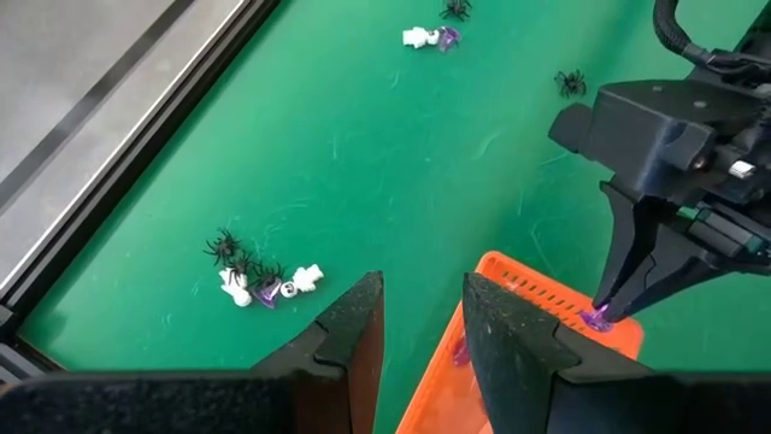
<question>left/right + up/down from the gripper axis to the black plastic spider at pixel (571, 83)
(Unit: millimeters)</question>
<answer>166 mm right, then 52 mm up</answer>
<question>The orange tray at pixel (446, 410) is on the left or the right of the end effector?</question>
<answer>right</answer>
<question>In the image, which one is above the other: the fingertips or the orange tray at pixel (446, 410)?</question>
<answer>the fingertips</answer>
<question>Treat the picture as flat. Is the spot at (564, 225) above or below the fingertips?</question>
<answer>above</answer>
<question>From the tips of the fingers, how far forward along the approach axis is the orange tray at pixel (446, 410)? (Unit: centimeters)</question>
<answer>approximately 13 cm</answer>
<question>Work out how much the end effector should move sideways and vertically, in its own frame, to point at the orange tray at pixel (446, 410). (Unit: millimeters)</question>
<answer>32 mm right, then 175 mm down</answer>
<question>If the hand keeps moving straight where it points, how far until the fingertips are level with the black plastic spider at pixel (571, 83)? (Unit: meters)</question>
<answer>approximately 0.30 m</answer>
